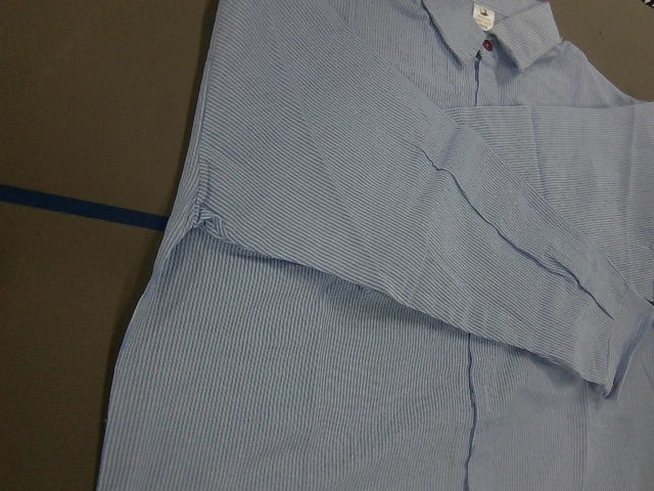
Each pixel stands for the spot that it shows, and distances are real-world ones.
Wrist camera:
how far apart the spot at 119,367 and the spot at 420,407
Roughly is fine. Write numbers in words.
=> twenty-one centimetres
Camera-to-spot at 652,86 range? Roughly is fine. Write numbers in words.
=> fifty-seven centimetres
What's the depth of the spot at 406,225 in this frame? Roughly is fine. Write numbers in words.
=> thirty-eight centimetres
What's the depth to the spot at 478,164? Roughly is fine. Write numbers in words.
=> forty-three centimetres
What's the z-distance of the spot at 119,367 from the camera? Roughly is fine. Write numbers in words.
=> twenty-eight centimetres
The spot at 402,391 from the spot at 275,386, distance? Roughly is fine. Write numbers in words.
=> ten centimetres
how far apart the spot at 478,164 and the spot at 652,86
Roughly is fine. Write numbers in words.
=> thirty-two centimetres
